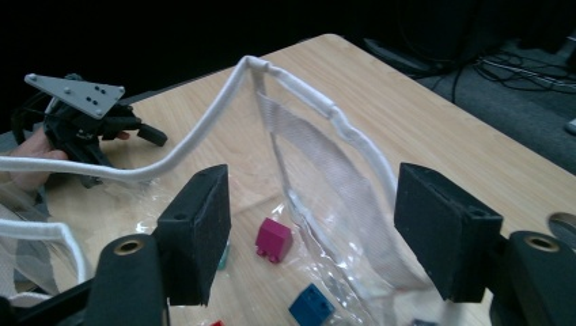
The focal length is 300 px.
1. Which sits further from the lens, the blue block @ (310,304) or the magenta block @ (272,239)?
the magenta block
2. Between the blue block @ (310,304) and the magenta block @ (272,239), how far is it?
7.6 cm
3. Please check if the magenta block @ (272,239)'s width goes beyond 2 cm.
yes
